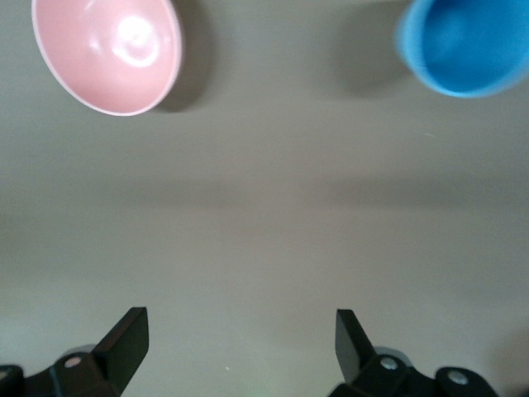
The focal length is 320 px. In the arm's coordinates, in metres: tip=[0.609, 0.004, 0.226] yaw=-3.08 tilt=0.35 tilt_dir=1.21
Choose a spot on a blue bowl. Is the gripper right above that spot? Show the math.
Blue bowl: at (465, 47)
Where the gripper would land: (283, 169)
Gap right in the image: about 0.159 m
Gap up in the image: about 0.127 m
Image right, in the arm's axes = (cos(yaw), sin(yaw)) = (cos(-3.08), sin(-3.08)) = (-0.998, -0.062)
Image up, in the arm's axes = (-sin(yaw), cos(yaw)) = (0.062, -0.998)
Move = gap right * image right + gap up * image up = 0.159 * (-0.998, -0.062) + 0.127 * (0.062, -0.998) = (-0.151, -0.137) m
Target = tip + move = (0.609, 0.004) + (-0.151, -0.137) = (0.458, -0.133) m
Distance to move = sqrt((-0.151)^2 + (-0.137)^2) = 0.204 m
Lined up (within 0.02 m)? 0.204 >= 0.02, so no
